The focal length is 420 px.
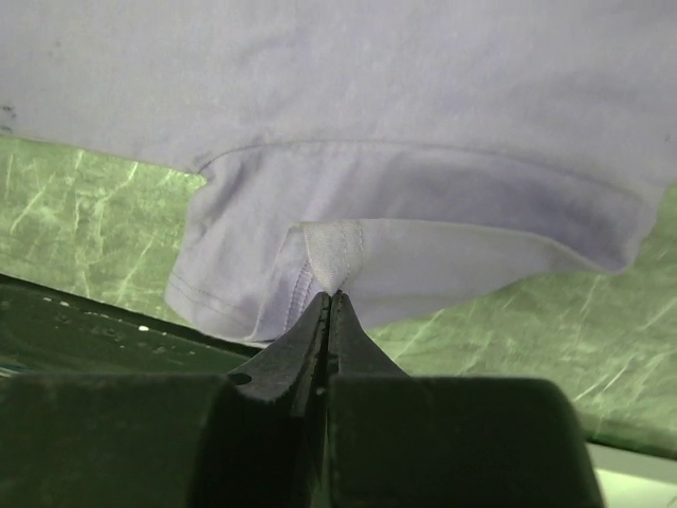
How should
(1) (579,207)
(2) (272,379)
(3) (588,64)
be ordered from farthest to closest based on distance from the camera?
(1) (579,207), (3) (588,64), (2) (272,379)

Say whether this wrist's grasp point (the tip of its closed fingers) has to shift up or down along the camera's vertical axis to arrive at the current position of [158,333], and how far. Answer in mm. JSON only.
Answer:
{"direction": "down", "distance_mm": 33}

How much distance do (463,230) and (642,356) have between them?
12.8 centimetres

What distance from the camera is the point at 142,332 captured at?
0.259m

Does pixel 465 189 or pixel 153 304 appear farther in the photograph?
pixel 153 304

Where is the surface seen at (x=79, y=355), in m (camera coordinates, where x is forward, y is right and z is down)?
(0.269, -0.175, 0.067)

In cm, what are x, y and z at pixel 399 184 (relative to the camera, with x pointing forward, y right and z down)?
(20.9, 2.6, -3.4)

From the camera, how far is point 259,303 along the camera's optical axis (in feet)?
0.777

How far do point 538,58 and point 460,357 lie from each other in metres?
0.159

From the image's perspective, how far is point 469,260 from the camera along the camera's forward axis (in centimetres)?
21.0

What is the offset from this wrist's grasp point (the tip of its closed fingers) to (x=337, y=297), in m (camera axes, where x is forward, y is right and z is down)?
(-0.009, 0.002, -0.003)

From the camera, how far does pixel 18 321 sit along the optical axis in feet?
0.870

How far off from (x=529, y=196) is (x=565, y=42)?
68 mm

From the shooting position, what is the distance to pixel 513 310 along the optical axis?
8.96 inches

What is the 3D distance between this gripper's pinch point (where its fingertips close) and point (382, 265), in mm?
60

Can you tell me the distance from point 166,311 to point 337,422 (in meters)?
0.247

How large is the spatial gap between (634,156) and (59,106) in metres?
0.286

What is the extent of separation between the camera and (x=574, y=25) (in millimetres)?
177

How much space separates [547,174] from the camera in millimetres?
199

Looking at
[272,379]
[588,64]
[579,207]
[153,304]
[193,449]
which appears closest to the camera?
[193,449]

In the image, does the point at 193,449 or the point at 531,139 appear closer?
the point at 193,449

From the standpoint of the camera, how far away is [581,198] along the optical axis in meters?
0.201

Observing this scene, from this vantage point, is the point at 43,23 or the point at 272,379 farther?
the point at 43,23

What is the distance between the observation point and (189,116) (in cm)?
20.9

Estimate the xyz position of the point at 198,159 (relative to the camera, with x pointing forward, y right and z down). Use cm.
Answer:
(21.6, -7.8, -4.8)

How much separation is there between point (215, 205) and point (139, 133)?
53 mm

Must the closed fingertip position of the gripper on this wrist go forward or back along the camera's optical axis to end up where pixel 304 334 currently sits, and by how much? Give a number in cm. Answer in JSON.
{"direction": "back", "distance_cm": 4.7}
